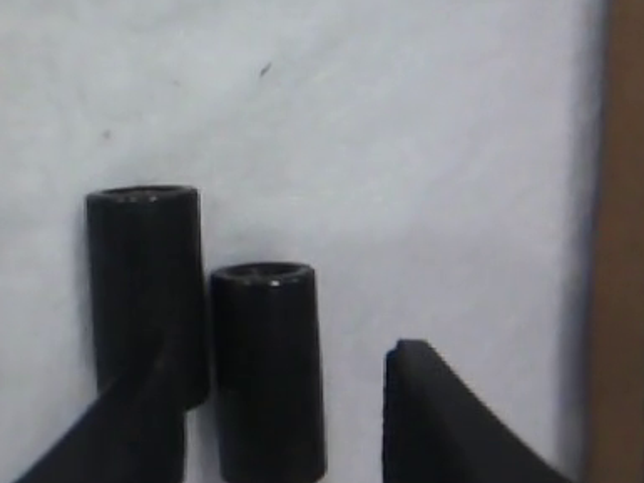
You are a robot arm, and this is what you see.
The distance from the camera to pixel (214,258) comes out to 6in.
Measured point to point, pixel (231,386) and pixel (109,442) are 2in apart.
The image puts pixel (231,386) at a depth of 5in.
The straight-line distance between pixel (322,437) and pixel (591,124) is 3in.
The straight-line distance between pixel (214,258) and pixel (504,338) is 2in.
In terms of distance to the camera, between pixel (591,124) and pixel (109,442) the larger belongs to pixel (591,124).
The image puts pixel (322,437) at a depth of 5in.
